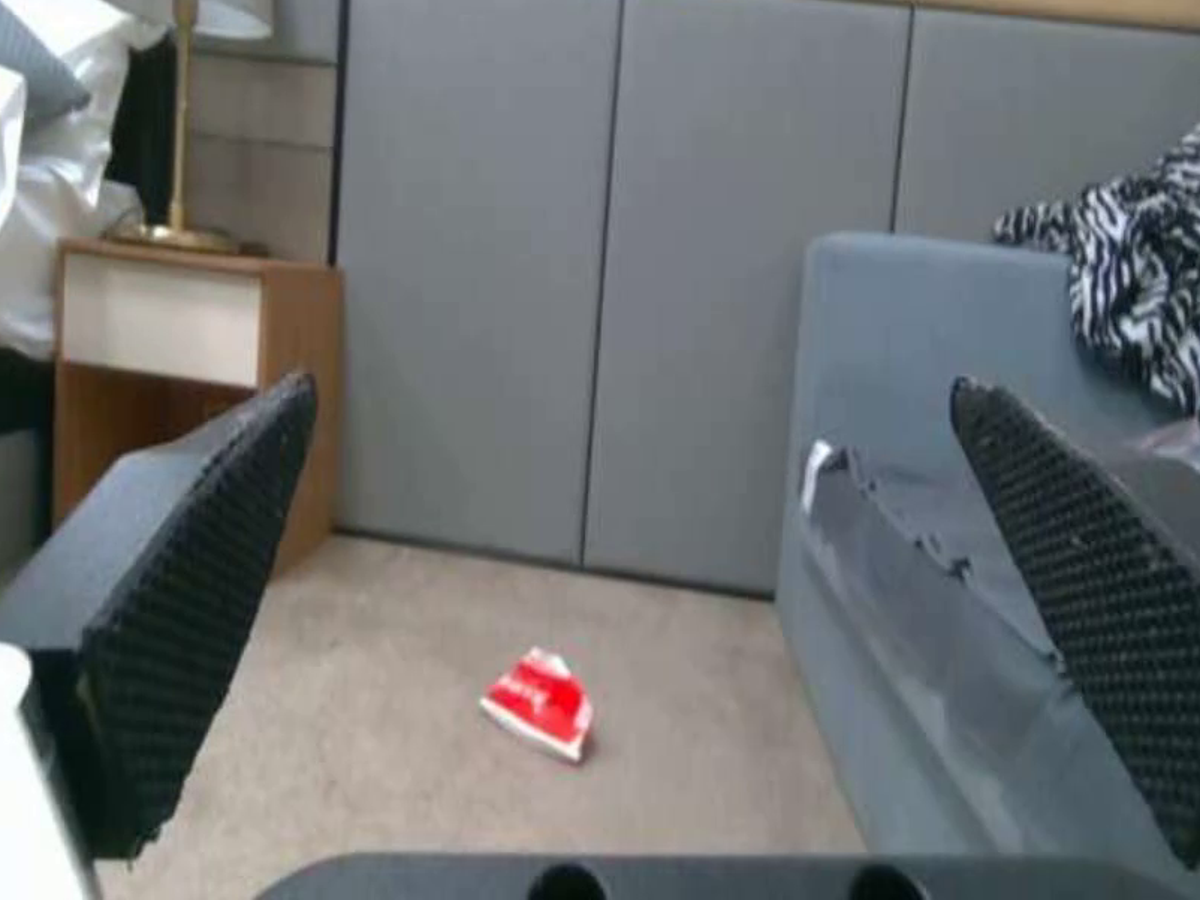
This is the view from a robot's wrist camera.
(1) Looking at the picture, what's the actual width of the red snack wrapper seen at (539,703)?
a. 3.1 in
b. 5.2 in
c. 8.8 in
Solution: b
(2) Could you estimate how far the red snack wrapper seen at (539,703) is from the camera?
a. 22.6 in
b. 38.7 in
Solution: b
